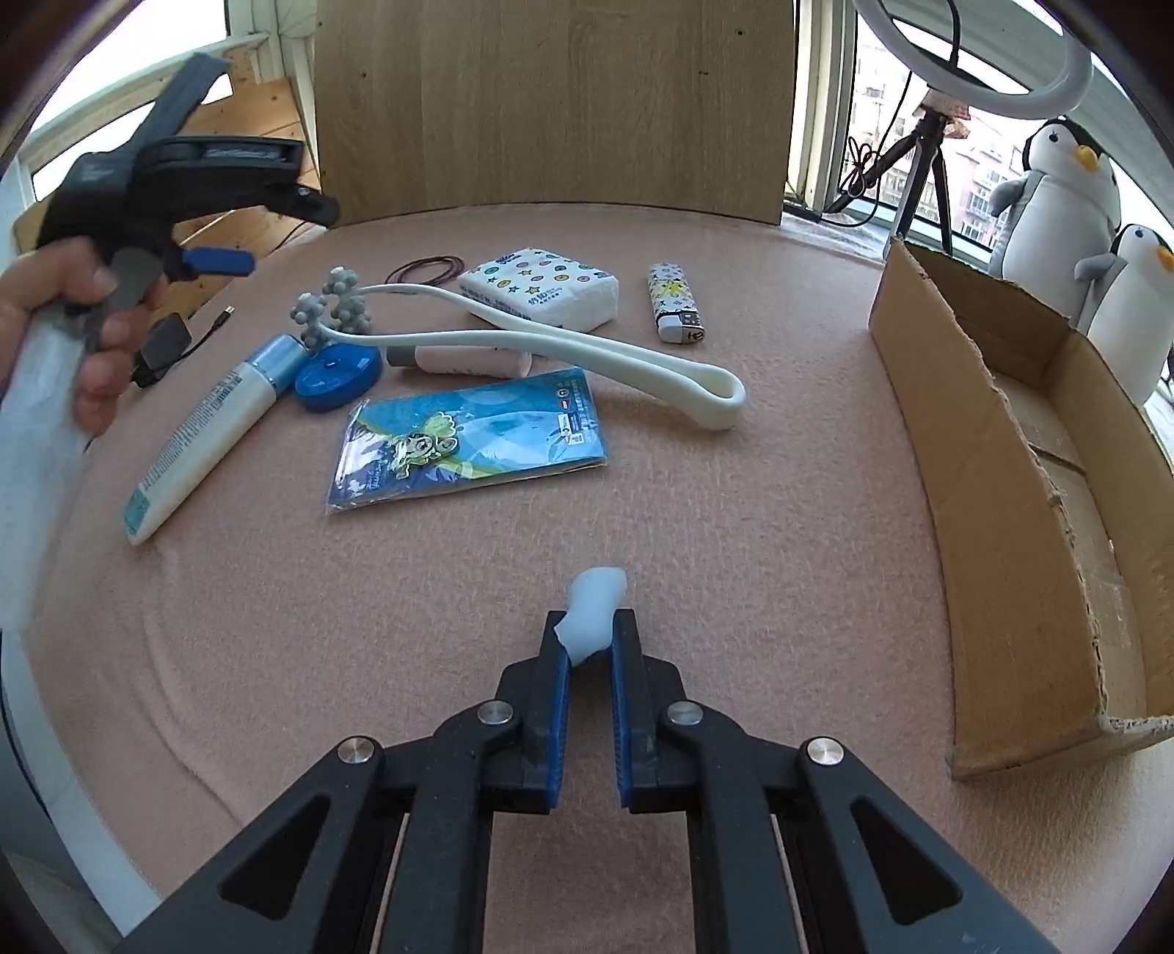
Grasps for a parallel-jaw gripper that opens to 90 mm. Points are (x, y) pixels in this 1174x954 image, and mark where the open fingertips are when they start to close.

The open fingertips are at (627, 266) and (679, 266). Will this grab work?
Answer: No

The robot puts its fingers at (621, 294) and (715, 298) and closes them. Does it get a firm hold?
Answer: Yes

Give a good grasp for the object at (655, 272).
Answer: [[632, 302], [708, 304]]

